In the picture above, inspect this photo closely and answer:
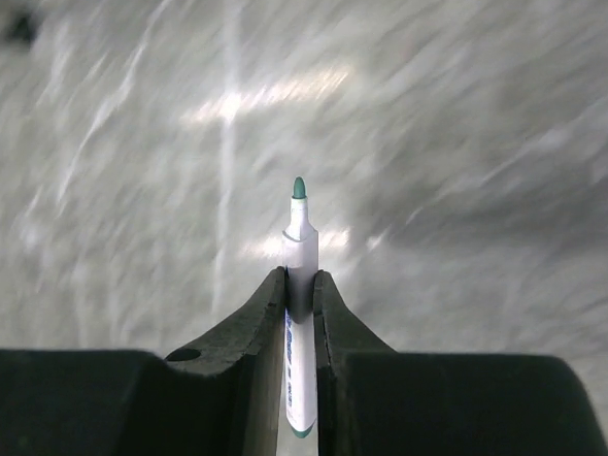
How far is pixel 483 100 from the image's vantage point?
0.153 m

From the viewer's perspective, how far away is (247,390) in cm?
6.4

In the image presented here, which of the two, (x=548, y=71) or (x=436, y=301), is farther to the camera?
(x=436, y=301)

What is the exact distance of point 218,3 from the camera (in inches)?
6.94

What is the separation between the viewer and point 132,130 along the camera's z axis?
214 mm

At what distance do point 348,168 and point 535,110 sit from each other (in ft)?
0.249

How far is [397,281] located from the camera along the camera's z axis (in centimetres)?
18.9

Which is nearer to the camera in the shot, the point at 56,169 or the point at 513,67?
the point at 513,67

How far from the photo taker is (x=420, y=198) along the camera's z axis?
173 mm

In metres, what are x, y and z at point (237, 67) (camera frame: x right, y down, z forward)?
(-0.030, -0.072, 0.183)

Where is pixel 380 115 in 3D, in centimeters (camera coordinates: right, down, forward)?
(3.2, -4.7, 16.8)

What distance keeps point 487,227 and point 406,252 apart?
36 mm

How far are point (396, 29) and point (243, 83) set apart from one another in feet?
0.231

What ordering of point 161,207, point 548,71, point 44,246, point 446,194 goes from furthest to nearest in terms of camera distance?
point 44,246 → point 161,207 → point 446,194 → point 548,71

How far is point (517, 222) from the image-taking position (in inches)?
6.38

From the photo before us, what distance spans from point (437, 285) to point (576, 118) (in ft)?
0.282

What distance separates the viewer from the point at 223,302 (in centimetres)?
23.1

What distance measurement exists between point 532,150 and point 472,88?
1.30 inches

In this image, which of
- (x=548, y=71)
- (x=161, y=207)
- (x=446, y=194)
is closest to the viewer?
(x=548, y=71)

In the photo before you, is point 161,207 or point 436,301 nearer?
point 436,301

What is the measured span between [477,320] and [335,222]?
0.079m

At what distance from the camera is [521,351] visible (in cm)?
17.9

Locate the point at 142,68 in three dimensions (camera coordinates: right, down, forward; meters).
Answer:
(-0.079, -0.078, 0.200)
